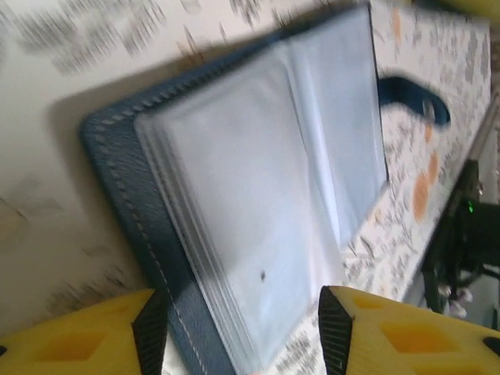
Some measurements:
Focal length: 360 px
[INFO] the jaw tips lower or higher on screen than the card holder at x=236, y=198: Lower.
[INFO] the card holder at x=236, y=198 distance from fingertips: 32 millimetres.
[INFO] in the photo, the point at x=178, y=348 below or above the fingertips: Below.
